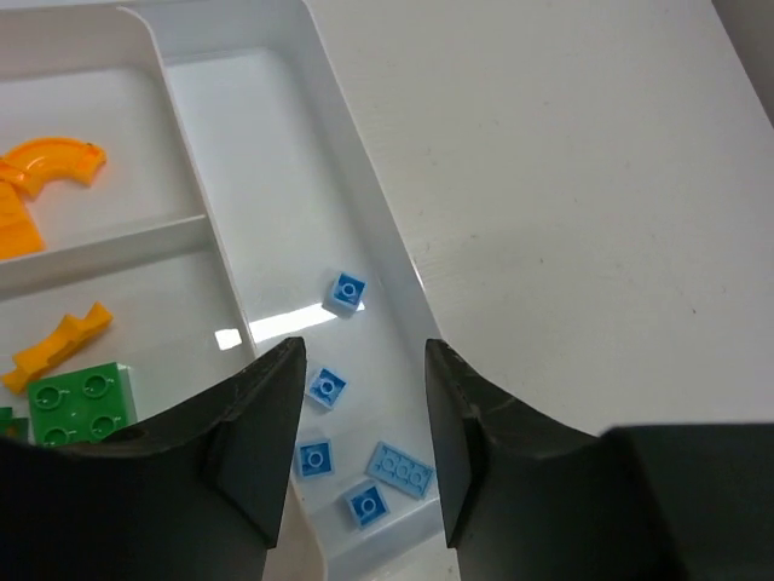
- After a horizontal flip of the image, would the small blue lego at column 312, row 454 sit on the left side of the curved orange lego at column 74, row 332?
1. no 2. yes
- 2
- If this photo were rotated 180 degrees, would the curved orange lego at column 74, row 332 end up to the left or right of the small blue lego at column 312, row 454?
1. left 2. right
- 2
